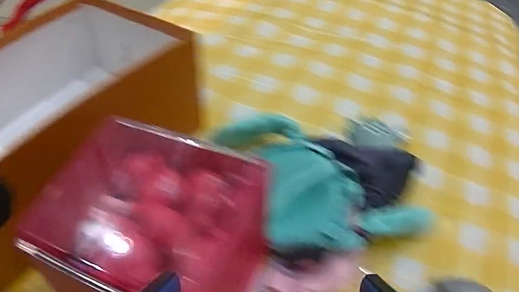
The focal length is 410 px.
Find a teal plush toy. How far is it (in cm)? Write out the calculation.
Position in the image: (315, 195)
Endpoints: (275, 250), (335, 160)
Size in pixels = sqrt((335 - 275)^2 + (250 - 160)^2) = 108 px
Physical size ≈ 9.2 cm
Distance = focal length * physical size / size in pixels = 410 * 9.2 / 108 = 34.9 cm
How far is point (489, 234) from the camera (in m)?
0.357
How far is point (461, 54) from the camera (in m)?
0.584
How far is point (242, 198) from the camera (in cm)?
22.3
